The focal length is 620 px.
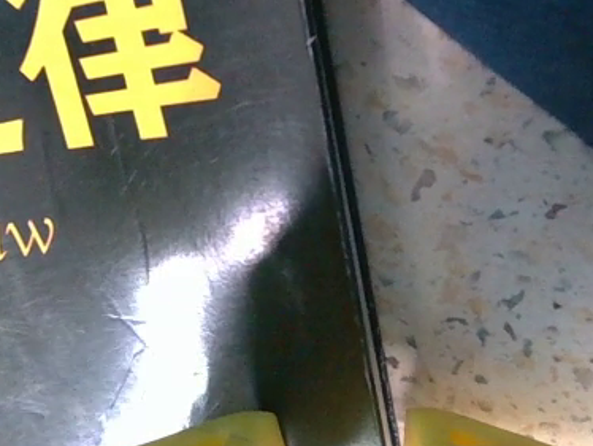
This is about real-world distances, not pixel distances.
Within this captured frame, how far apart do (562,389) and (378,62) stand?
0.053 meters

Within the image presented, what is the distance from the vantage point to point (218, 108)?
0.253 ft

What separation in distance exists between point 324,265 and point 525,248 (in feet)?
0.089

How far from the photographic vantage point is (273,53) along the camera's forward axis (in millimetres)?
73

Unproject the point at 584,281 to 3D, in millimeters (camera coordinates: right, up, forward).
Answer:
(38, -8, 80)

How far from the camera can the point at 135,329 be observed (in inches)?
3.55

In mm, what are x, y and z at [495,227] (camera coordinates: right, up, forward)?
(27, -1, 82)

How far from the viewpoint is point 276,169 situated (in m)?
0.078

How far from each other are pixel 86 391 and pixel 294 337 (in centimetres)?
3.4

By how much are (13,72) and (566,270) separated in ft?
0.251

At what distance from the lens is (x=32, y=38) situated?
79mm

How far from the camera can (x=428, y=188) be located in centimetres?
8.4

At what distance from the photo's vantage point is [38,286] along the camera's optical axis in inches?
3.58

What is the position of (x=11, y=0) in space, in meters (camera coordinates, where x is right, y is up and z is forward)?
(-0.035, 0.028, 0.078)

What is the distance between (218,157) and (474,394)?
52 mm

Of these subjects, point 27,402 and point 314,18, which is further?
point 27,402

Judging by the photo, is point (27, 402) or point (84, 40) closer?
point (84, 40)

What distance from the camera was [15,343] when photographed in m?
0.096

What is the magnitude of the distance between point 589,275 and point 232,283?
0.047 metres

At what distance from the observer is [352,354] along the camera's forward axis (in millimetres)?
85
